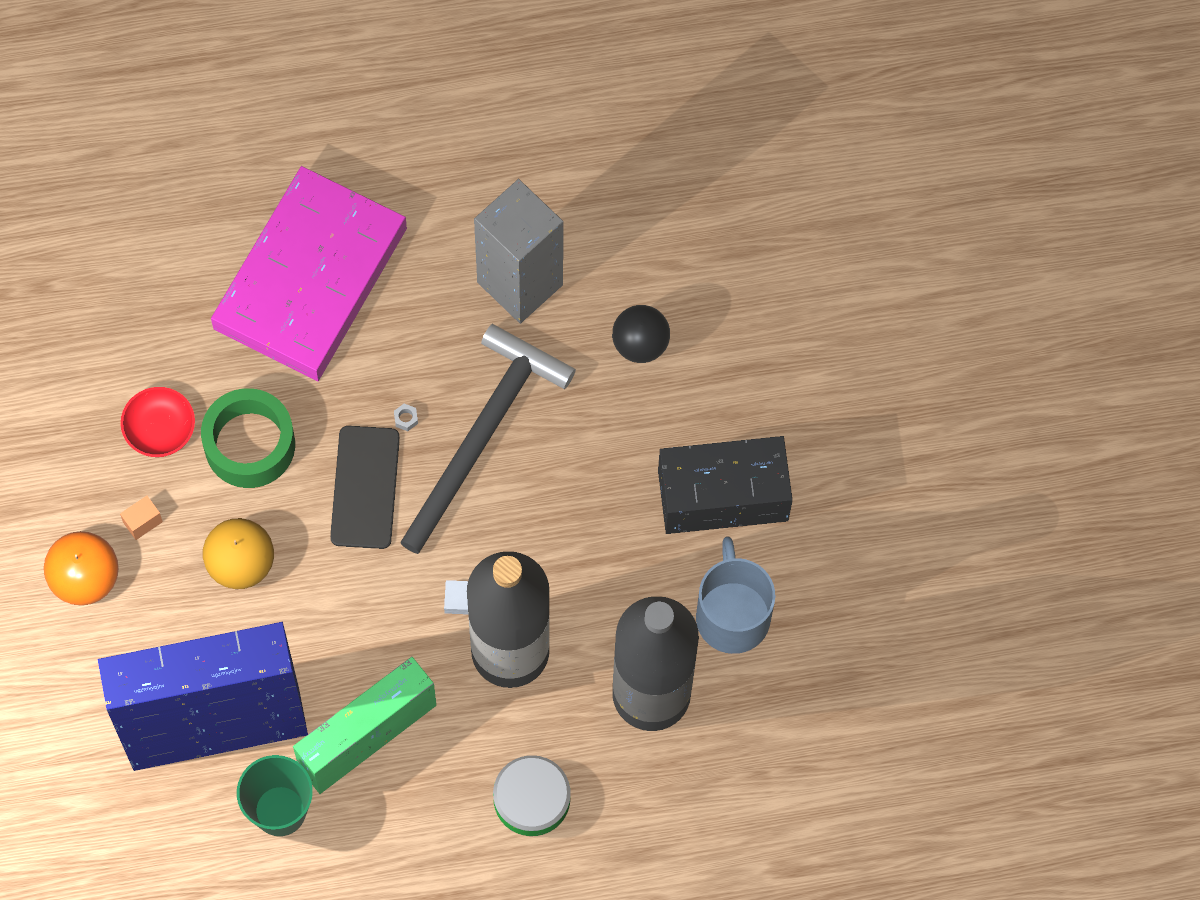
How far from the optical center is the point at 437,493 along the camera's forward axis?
4218mm

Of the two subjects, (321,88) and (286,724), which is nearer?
(286,724)

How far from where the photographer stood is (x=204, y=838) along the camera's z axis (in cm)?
411.3

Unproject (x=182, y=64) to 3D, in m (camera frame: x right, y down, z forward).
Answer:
(-0.493, -0.455, 4.411)

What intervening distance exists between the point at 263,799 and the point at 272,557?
27.0 centimetres

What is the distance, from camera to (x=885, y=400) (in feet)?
14.065

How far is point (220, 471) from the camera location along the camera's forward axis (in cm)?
421.6

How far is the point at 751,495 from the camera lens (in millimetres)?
4164

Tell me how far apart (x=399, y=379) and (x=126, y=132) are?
447mm

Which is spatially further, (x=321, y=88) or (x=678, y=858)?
(x=321, y=88)

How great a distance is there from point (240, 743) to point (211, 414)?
0.379 m

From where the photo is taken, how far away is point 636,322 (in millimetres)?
4243

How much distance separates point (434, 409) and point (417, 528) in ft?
0.505

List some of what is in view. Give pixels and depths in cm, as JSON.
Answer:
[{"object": "bottle", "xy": [509, 619], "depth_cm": 394.0}, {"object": "box", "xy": [203, 696], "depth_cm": 391.3}]

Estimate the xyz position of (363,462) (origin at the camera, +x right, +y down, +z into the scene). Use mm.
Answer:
(-269, 14, 4246)

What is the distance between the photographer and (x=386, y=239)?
430.2 cm

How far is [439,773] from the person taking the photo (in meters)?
4.140
